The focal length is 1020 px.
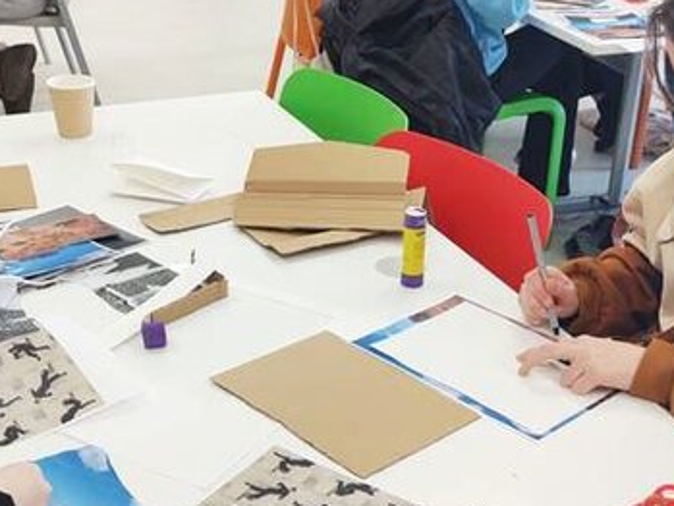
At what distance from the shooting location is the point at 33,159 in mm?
1860

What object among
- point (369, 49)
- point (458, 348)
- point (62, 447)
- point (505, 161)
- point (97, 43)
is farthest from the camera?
point (97, 43)

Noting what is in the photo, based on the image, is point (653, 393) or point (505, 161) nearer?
point (653, 393)

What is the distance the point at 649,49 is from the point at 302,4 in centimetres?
192

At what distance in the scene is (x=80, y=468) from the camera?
1.04m

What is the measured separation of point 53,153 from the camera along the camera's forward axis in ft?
6.20

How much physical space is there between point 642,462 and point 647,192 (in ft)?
1.74

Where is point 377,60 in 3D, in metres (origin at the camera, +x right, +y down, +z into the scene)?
(0.10, -0.50, 2.64)

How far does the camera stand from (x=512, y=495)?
1.01 metres

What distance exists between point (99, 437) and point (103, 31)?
4495 millimetres

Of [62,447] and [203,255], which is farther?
[203,255]

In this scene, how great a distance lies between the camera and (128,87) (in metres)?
4.44

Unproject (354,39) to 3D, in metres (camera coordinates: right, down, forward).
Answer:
(0.05, -0.56, 2.68)

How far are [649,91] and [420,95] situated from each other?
3.97 feet

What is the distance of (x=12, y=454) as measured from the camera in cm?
106

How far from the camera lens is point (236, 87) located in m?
4.46

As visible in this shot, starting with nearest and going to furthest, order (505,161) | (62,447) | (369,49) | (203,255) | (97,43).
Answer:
(62,447) → (203,255) → (369,49) → (505,161) → (97,43)

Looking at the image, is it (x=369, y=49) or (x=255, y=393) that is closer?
(x=255, y=393)

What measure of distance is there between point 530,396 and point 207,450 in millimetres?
375

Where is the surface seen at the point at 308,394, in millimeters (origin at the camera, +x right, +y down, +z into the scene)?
(-33, 162, 1159)

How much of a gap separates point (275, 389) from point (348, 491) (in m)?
0.20

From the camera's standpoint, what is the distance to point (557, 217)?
3308 millimetres

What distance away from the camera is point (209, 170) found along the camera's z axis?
182cm
